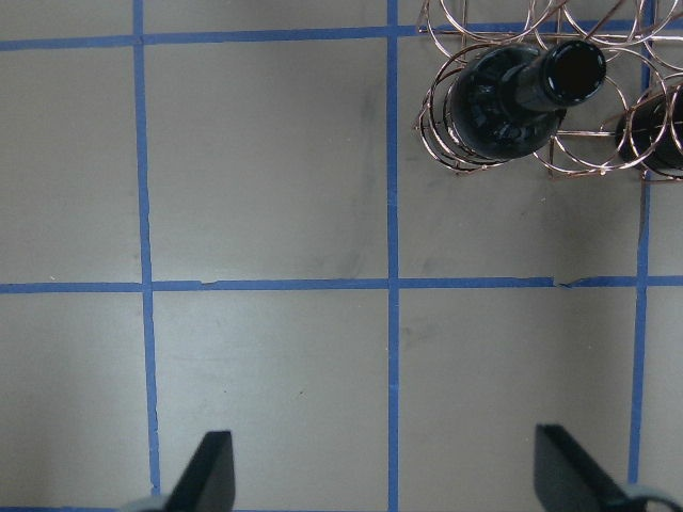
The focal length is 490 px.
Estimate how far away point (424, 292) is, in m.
0.479
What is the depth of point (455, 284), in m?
0.478
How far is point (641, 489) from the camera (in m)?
0.487
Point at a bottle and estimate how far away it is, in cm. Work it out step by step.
Position in the image: (510, 96)
Opposite edges: (484, 51), (558, 124)
Size in the image = √((558 − 484)² + (124 − 51)²) = 104 px
True size ≈ 6.3 cm
Distance = focal length × true size ÷ size in the image = 490 × 6.3 ÷ 104 = 29.7 cm
